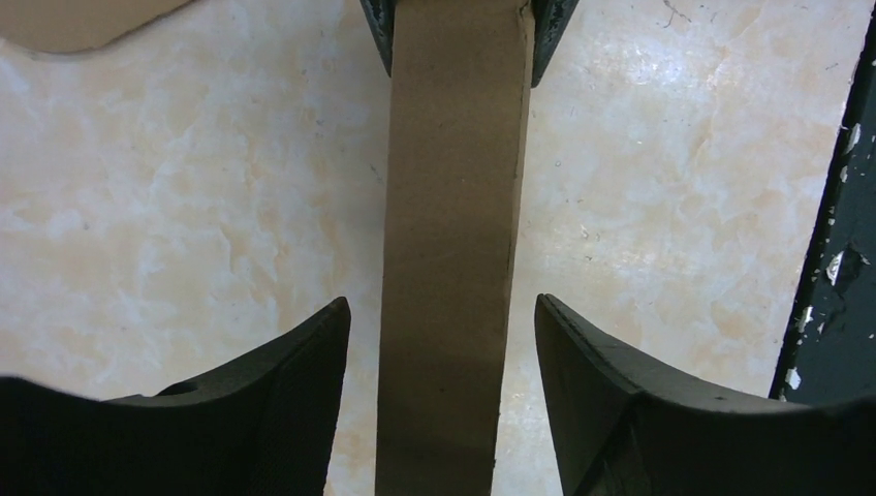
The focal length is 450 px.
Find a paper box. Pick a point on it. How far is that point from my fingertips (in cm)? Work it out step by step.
Where the fingertips would meet: pixel (445, 306), depth: about 14.9 cm
Paper box: pixel (456, 207), depth: about 9.7 cm
Ahead = object depth - fingertip depth = 9.7 - 14.9 = -5.2 cm
Right of the fingertips: about 0.2 cm
Down from the fingertips: about -2.8 cm
Distance = sqrt(ahead^2 + right^2 + down^2) = sqrt((-5.2)^2 + 0.2^2 + (-2.8)^2) = 5.9 cm
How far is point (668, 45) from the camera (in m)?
0.224
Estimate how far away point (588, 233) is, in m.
0.237
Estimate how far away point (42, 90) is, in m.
0.256
